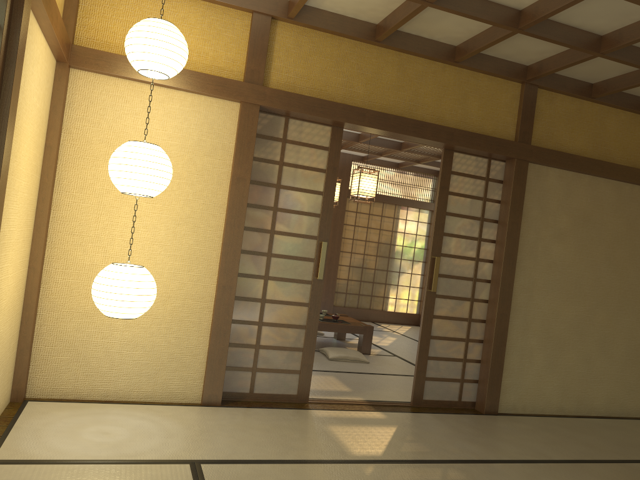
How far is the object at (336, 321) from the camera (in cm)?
697.2
